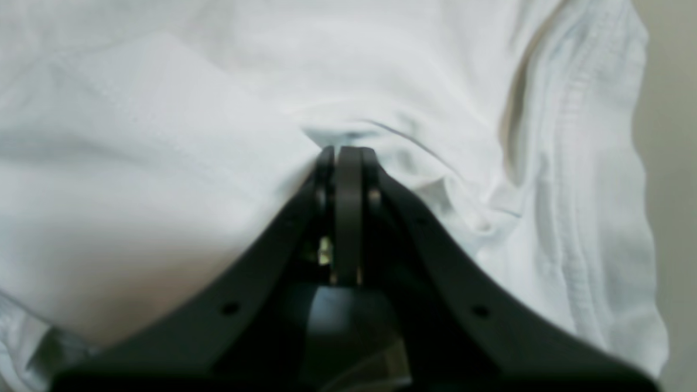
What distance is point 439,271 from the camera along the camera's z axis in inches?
2.62

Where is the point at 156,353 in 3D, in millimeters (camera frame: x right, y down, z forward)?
(-29, 24, 49)

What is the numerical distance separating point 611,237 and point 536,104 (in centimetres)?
6.7

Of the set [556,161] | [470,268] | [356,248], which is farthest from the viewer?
[556,161]

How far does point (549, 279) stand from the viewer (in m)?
0.129

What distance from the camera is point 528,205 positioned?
0.429ft

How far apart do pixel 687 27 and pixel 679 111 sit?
1.72 inches

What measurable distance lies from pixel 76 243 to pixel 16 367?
4.5 centimetres

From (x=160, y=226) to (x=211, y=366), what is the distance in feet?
0.279

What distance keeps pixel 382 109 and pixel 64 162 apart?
4.63 inches

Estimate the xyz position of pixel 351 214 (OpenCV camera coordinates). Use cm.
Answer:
(0.1, 0.5, 9.5)

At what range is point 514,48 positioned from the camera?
0.452 ft

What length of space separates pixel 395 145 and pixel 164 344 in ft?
0.328

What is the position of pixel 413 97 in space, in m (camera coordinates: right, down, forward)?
(0.027, -0.041, 0.132)

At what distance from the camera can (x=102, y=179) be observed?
0.379 feet

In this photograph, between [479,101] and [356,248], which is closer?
[356,248]

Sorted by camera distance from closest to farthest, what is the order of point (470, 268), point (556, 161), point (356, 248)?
point (470, 268) → point (356, 248) → point (556, 161)

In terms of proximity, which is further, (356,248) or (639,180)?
(639,180)

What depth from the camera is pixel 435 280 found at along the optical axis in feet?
0.211

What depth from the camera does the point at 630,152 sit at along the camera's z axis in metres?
0.146

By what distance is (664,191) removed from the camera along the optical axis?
0.479ft

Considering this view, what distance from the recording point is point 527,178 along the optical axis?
0.425ft

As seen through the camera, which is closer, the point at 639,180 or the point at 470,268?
the point at 470,268
